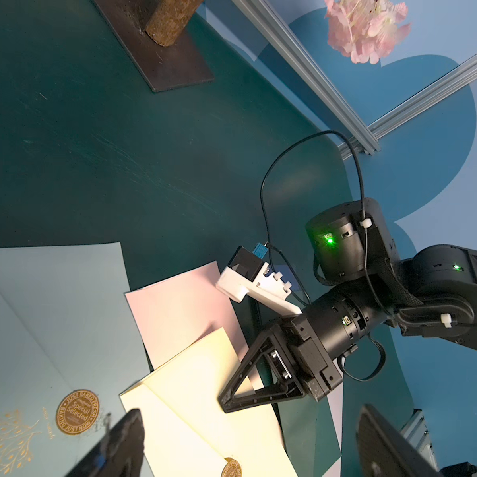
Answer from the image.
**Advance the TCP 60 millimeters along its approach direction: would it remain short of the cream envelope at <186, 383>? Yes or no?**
yes

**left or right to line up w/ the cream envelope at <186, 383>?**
left

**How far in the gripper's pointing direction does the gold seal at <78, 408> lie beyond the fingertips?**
~55 millimeters

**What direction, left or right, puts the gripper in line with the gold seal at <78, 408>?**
left

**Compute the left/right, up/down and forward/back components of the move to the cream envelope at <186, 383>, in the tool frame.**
58 millimeters left / 112 millimeters down / 104 millimeters forward

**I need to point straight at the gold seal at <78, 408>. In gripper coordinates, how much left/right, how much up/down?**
116 millimeters left / 75 millimeters down

